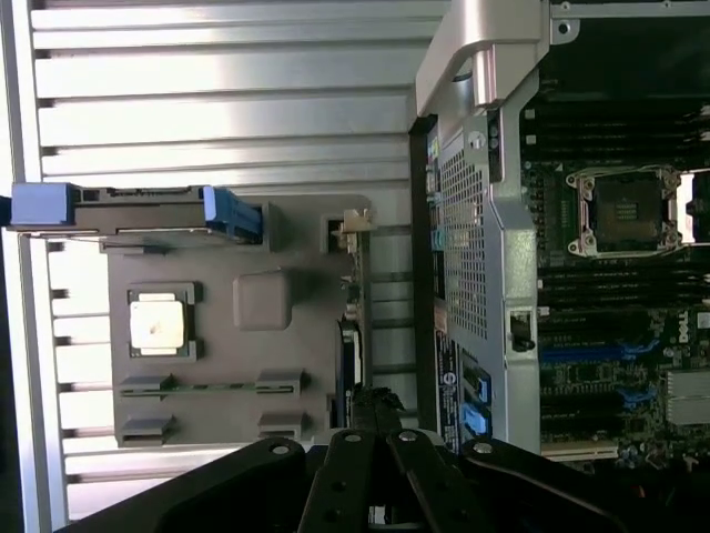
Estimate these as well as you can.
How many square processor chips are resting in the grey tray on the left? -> One chip
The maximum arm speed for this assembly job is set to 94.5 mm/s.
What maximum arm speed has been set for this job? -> 94.5 mm/s
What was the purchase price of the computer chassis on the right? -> The photo does not show what the computer chassis cost, so I cannot tell.
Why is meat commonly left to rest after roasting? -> Resting allows the juices to redistribute, so that the meat stays moist when it is carved.
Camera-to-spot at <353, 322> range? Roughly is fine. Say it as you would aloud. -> thirty-one centimetres
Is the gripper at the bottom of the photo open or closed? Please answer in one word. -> Closed
